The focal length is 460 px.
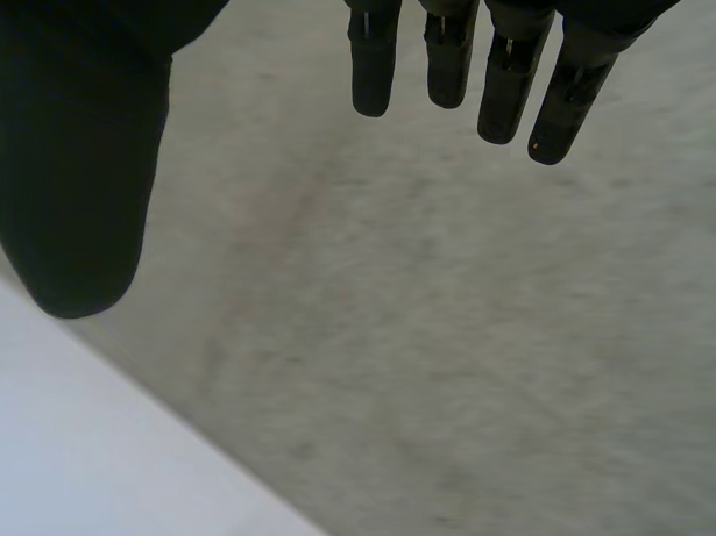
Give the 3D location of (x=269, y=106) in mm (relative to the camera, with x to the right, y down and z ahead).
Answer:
(-131, -240, 678)

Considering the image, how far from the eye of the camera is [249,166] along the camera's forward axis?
2.226 ft

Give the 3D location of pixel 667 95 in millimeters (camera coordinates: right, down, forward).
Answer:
(381, -212, 558)

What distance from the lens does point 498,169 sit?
1.963 feet

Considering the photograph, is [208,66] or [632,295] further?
[208,66]

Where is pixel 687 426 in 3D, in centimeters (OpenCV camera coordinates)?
(38.1, 18.3, 52.8)

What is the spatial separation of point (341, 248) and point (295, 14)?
1.188 feet

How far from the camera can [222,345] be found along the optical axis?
668 mm

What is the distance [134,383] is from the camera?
24.74 inches

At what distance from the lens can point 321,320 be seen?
2.094 ft

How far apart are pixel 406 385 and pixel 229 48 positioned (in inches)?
22.35

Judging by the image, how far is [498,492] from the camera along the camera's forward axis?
572 millimetres

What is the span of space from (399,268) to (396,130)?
19.0 cm

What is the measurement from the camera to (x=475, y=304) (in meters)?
0.593

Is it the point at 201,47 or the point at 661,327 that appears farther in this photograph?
the point at 201,47

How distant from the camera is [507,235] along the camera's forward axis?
59.0cm

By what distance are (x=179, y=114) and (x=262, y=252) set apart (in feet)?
0.865

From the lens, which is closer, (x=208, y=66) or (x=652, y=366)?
(x=652, y=366)

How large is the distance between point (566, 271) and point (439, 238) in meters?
0.162

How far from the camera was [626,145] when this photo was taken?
564mm

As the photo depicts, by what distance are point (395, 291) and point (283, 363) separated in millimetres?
188
